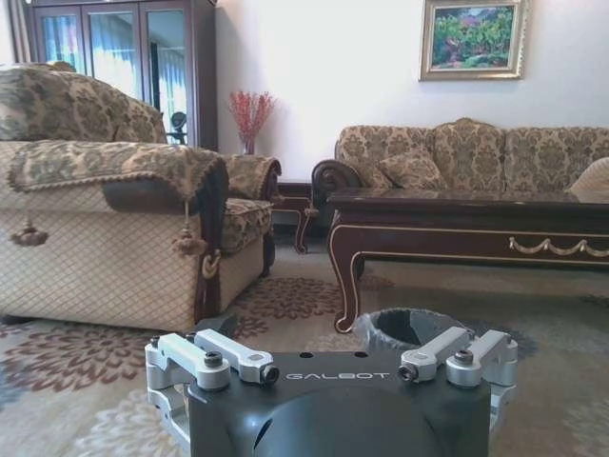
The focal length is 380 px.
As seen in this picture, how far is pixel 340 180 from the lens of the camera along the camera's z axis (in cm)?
247.2

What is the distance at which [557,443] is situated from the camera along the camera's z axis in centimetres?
84.8

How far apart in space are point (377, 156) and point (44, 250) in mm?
2332

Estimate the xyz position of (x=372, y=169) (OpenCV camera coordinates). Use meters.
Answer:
(0.453, -0.445, 2.610)

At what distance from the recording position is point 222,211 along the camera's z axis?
4.418 ft

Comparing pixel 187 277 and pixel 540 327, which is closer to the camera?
pixel 187 277

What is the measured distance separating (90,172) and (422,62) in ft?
9.442

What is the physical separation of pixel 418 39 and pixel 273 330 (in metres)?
2.809

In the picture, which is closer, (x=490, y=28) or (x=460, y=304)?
(x=460, y=304)

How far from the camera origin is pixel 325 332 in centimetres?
141.3

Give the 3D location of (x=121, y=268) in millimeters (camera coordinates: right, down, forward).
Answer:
(-630, 118, 1264)

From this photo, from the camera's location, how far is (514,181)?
2.829 meters

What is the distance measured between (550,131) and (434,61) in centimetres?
106.5

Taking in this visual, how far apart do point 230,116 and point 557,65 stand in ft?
9.043

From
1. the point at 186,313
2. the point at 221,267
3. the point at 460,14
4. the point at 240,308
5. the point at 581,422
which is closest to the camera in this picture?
the point at 581,422

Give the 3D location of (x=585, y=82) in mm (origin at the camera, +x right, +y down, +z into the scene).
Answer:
(2214, -1208, 2969)

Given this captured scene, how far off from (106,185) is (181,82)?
237.1 centimetres

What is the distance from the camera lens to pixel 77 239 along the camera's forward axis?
1.251 meters

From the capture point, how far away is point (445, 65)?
309.9 cm

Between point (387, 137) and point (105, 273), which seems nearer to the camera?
point (105, 273)

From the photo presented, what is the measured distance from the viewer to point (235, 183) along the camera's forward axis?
190.9cm

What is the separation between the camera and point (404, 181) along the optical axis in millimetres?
2704

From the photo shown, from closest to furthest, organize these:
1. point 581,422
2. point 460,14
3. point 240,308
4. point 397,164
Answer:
point 581,422, point 240,308, point 397,164, point 460,14
